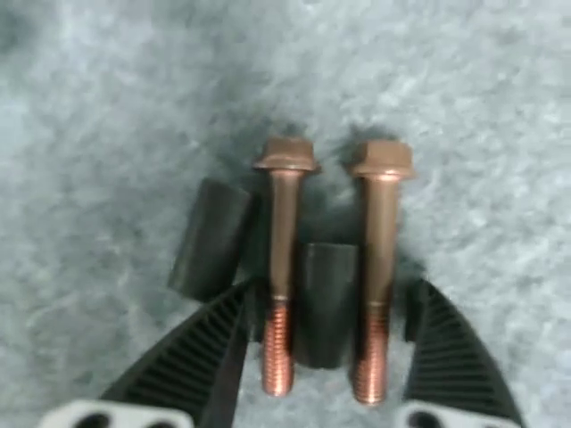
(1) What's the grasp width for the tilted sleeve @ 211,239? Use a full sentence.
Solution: Width-wise, the tilted sleeve @ 211,239 comes in at 18 millimetres.
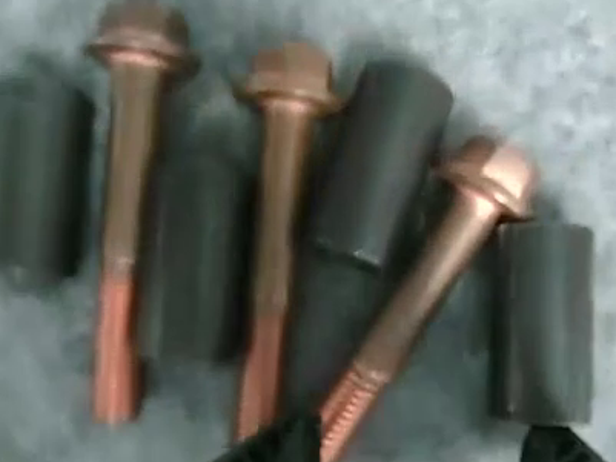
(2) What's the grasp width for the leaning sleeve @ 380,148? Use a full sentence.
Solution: Width-wise, the leaning sleeve @ 380,148 comes in at 16 millimetres.
